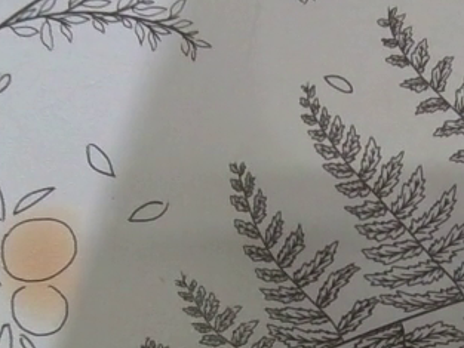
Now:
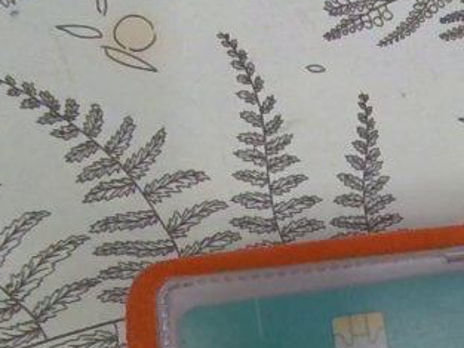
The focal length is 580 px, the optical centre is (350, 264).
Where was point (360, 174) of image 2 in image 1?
out of view
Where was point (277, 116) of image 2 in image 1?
out of view
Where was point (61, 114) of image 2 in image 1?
out of view
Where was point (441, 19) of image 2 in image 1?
out of view
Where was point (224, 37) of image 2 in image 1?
out of view
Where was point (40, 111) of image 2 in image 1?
out of view
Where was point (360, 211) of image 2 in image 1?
out of view
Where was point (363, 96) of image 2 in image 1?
out of view
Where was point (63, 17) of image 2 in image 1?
out of view
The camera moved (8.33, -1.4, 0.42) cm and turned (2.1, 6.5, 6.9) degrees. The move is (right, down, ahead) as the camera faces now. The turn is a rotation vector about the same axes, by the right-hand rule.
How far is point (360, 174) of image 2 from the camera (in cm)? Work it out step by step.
In image 1: out of view, so can't triangulate
Depth by eye ≈ 10.7 cm
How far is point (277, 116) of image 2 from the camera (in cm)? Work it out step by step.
In image 1: out of view, so can't triangulate
Depth by eye ≈ 10.6 cm
